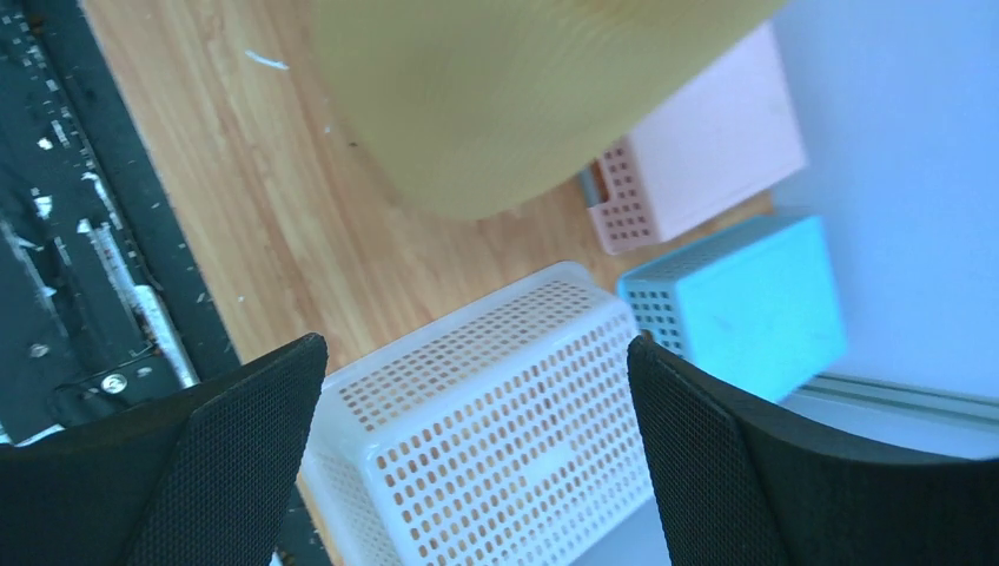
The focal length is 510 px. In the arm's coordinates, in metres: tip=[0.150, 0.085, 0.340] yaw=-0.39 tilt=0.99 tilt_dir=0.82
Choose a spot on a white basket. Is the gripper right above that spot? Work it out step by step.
White basket: pixel (472, 462)
Spot straight below the gripper: (310, 313)
Error right in the image ≈ 0.109 m
Error up in the image ≈ -0.116 m
Image right, in the arm's axes = (cos(yaw), sin(yaw)) = (cos(-0.39), sin(-0.39)) = (0.925, -0.380)
Image up, in the arm's axes = (-sin(yaw), cos(yaw)) = (0.380, 0.925)
Move = error right * image right + error up * image up = 0.109 * (0.925, -0.380) + (-0.116) * (0.380, 0.925) = (0.057, -0.149) m
New position = tip + move = (0.150, 0.085) + (0.057, -0.149) = (0.207, -0.064) m
Distance to move = sqrt(0.057^2 + (-0.149)^2) = 0.160 m
Lined up (within 0.02 m)? 0.160 >= 0.02, so no
